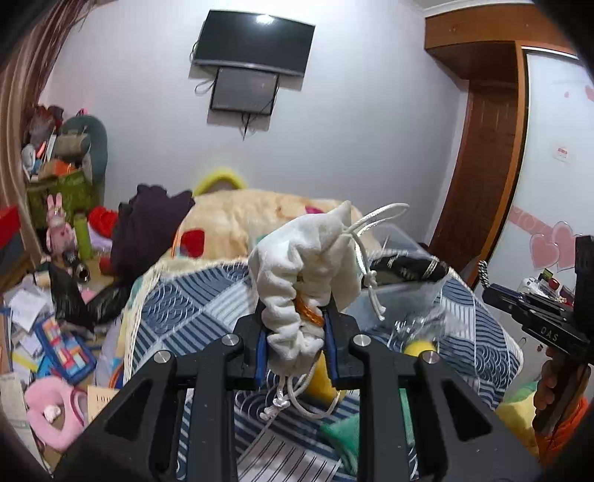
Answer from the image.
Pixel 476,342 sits 24 cm from the camera.
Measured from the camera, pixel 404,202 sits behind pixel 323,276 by 192 cm.
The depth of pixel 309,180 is 166 cm.
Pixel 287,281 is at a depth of 9 cm.
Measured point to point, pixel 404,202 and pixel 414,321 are 204 cm apart.
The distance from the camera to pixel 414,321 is 24 cm.
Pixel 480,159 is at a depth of 157 cm.
